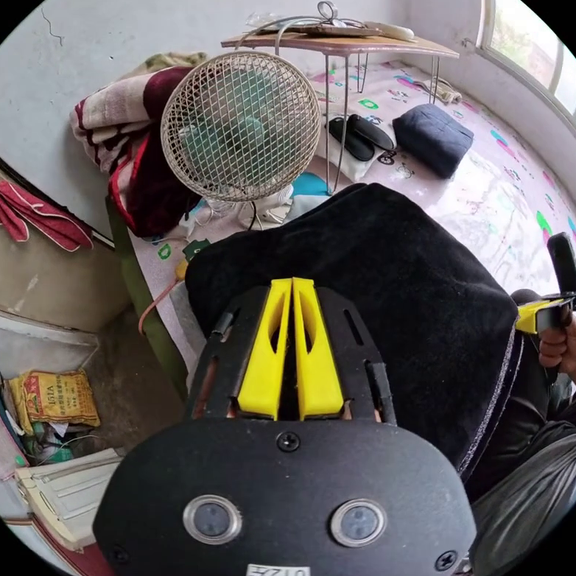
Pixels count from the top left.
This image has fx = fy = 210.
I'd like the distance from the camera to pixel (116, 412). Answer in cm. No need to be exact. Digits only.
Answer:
115
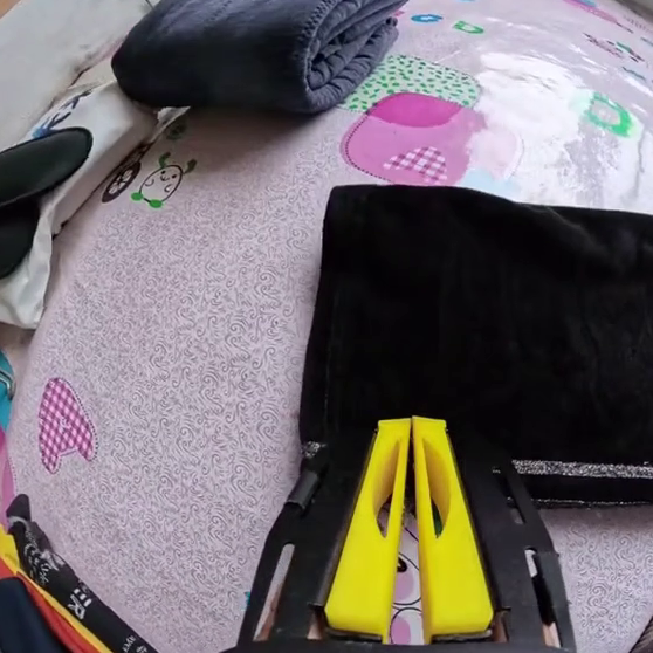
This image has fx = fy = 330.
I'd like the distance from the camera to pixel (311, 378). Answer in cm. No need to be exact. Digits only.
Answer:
21
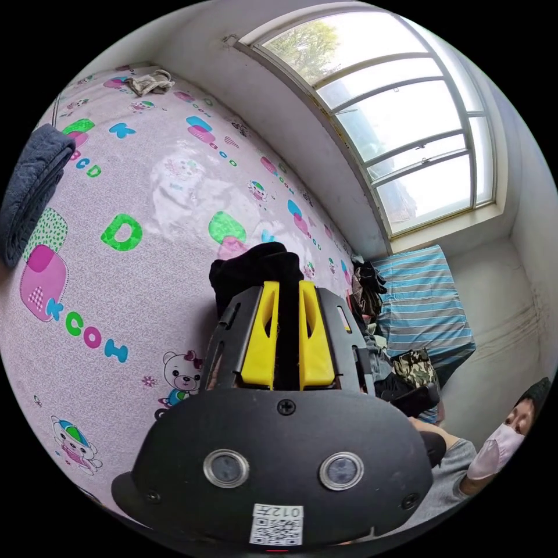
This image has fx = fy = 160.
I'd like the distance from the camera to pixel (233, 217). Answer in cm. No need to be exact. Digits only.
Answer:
61
